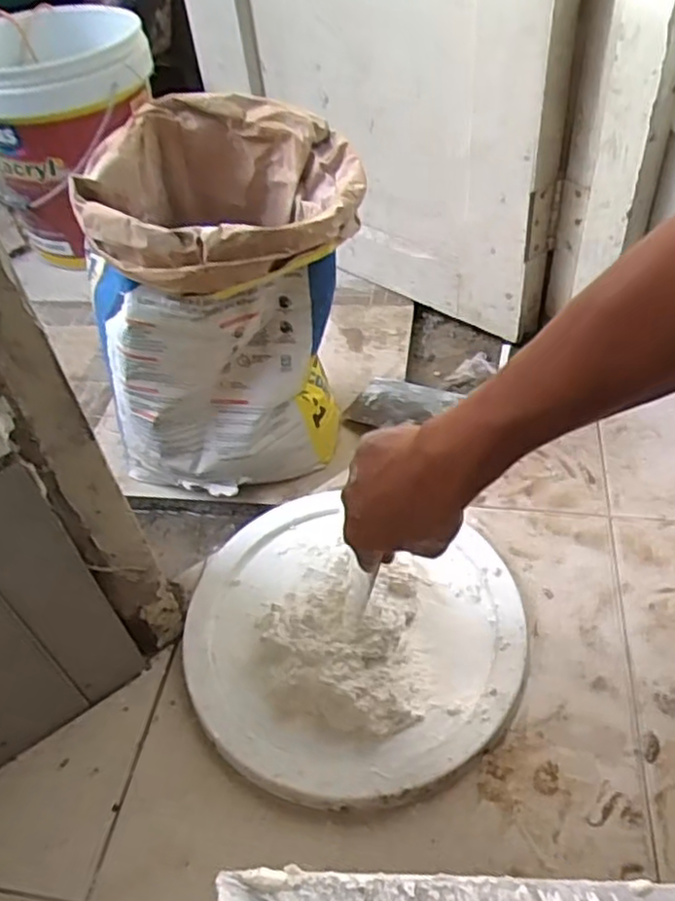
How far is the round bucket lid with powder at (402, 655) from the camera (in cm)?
60.7
